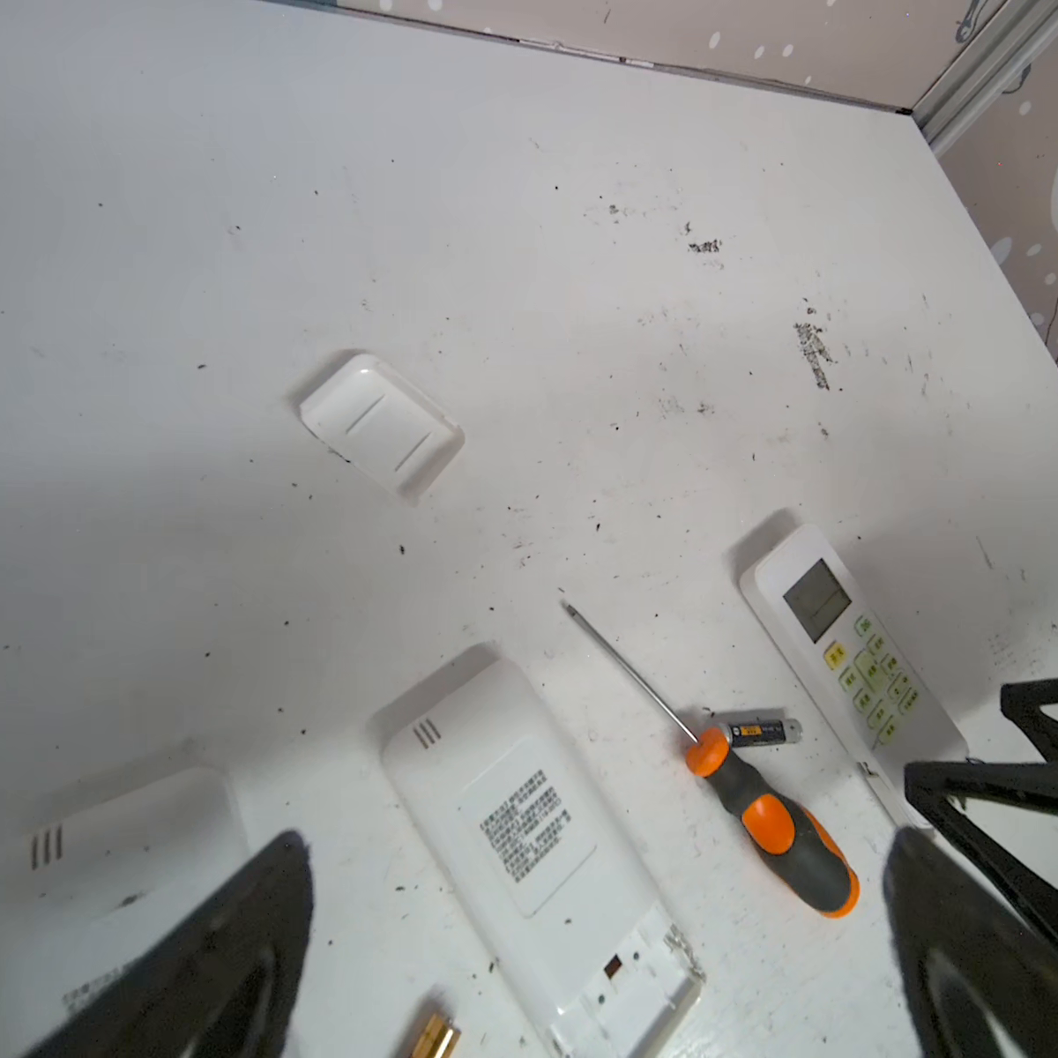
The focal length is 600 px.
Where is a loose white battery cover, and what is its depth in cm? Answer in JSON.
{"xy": [383, 424], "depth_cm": 23.8}
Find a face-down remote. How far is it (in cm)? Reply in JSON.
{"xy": [540, 852], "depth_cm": 19.3}
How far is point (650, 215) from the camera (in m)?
0.357
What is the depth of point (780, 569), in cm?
27.9
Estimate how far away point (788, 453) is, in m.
0.333
